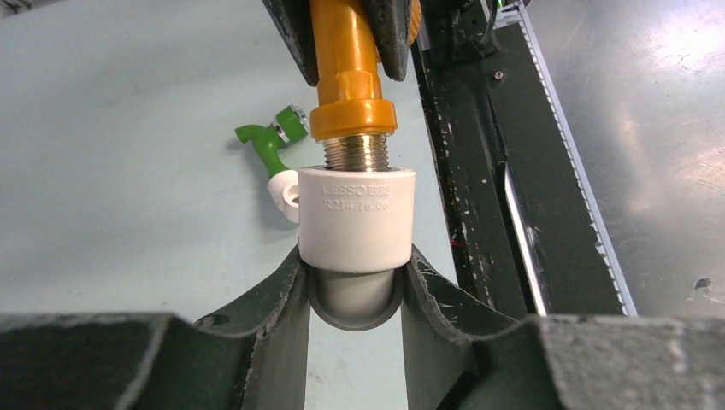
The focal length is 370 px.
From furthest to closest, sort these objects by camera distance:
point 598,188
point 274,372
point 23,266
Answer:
1. point 23,266
2. point 598,188
3. point 274,372

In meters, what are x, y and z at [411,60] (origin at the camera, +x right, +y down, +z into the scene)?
(0.058, -0.181, 0.456)

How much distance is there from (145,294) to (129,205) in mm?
123

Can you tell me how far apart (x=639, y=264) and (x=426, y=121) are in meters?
0.250

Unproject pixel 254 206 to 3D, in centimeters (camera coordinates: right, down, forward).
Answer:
(-12.9, 0.0, 42.7)

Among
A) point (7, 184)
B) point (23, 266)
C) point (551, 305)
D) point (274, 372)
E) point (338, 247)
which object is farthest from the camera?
point (7, 184)

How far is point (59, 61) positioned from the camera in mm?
595

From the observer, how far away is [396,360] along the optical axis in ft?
1.122

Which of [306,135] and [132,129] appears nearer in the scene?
[306,135]

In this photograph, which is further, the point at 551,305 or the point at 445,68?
the point at 445,68

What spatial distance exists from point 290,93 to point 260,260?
0.218 metres

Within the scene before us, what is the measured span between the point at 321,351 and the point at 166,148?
1.103 feet

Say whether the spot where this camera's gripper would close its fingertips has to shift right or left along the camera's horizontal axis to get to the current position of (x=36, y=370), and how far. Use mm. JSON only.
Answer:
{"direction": "left", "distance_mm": 25}

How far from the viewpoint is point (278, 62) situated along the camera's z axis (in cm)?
49.6

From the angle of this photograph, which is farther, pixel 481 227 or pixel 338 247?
pixel 481 227

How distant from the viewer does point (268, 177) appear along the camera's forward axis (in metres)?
0.437

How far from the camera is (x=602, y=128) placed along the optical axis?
14.72 inches

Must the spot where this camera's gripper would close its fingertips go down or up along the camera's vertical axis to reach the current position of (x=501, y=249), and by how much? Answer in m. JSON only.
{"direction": "down", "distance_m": 0.025}

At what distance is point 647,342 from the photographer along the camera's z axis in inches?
1.27

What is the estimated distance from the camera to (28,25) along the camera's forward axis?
2.119 ft

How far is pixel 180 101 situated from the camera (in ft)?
1.669

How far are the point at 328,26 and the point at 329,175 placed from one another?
0.045 meters

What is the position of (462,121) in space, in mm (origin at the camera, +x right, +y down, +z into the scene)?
(108, -93, 407)

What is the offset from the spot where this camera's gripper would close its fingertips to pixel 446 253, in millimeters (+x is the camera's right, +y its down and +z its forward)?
(83, 29, 216)

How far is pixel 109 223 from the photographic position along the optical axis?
0.462 meters

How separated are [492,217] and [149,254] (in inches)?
15.47

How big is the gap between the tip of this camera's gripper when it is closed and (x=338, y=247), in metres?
0.038
